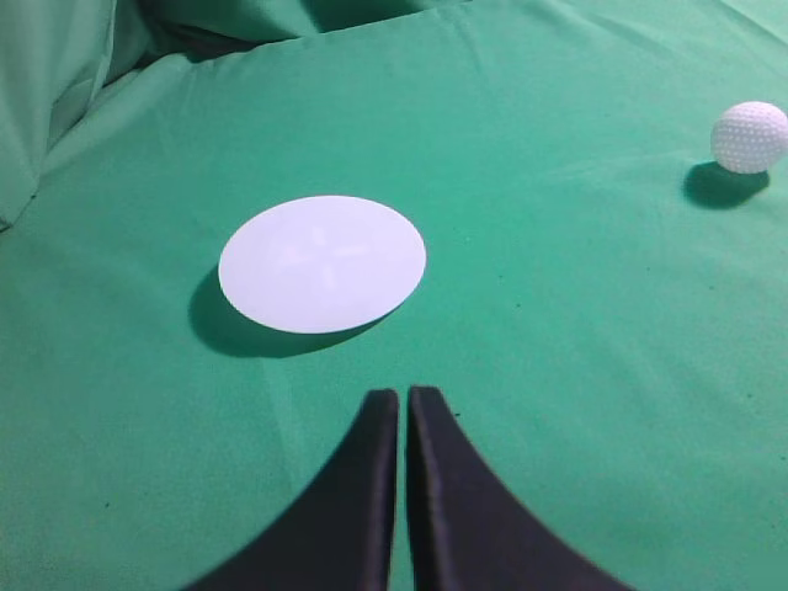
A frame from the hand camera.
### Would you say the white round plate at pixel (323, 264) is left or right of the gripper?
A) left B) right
A)

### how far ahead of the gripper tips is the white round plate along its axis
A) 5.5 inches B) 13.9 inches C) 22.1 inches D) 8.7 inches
D)

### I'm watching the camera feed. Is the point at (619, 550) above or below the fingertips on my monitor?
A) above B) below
B)

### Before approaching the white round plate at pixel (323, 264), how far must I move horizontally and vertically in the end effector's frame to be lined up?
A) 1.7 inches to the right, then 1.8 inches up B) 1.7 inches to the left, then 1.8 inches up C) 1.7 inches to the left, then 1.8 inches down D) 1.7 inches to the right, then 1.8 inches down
C)

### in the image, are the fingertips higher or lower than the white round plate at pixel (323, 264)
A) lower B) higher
A)

